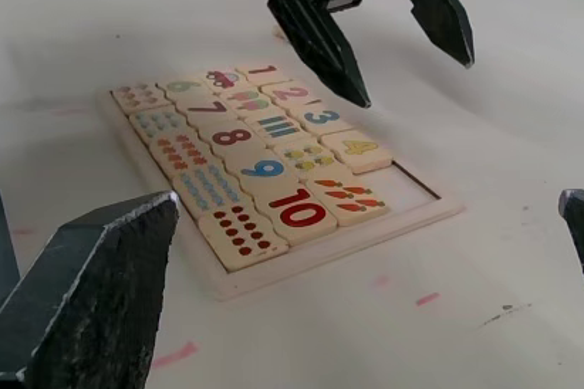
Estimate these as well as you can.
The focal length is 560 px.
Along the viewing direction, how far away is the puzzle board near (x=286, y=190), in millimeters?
roughly 266 mm
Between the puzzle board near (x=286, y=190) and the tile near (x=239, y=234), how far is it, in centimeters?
roughly 4 cm
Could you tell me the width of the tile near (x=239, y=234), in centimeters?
roughly 3 cm
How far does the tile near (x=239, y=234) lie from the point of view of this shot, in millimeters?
roughly 237 mm
